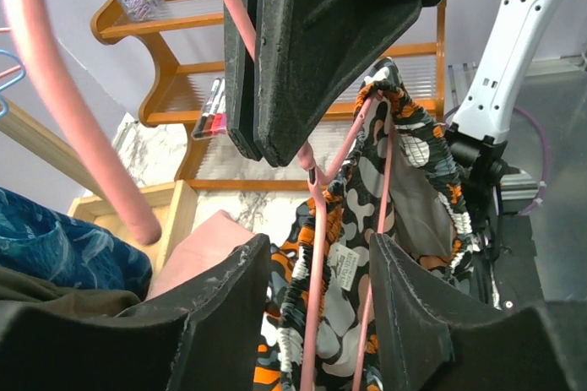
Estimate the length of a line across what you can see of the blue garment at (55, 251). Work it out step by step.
Actual span ≈ 7.0 cm
Edges: (45, 279), (69, 217)
Span in pixels = sqrt((69 - 45)^2 + (279 - 217)^2) = 66 px
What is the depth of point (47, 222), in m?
0.37
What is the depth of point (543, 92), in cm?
66.5
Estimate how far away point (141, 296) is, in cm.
53.8
